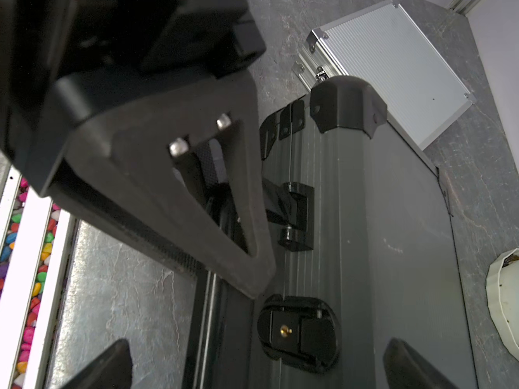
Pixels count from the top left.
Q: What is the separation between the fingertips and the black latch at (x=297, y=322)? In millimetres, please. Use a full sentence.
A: The distance from the fingertips to the black latch at (x=297, y=322) is 38 mm.
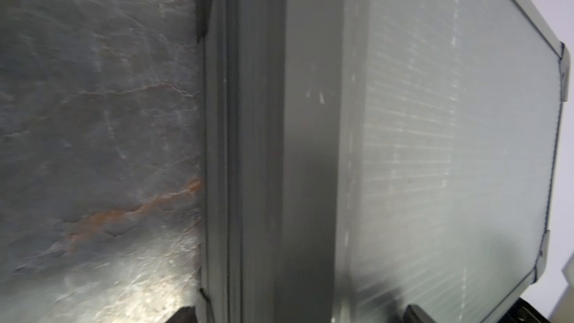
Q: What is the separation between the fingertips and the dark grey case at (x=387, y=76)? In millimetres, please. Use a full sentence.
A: The distance from the fingertips to the dark grey case at (x=387, y=76) is 87 mm.
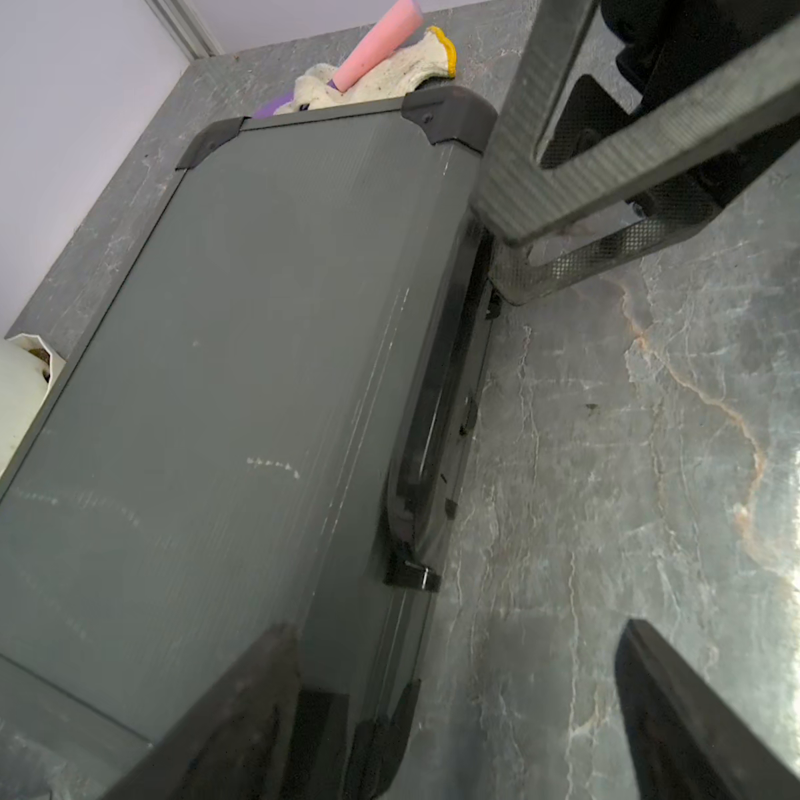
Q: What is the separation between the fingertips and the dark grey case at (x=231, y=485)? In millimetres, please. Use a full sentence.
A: The distance from the fingertips to the dark grey case at (x=231, y=485) is 119 mm.
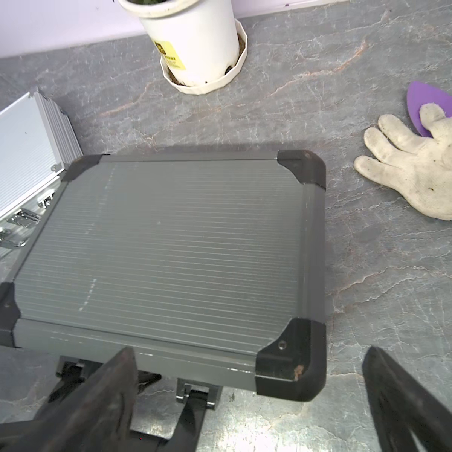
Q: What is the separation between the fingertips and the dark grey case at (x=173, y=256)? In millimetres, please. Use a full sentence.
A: The distance from the fingertips to the dark grey case at (x=173, y=256) is 174 mm.
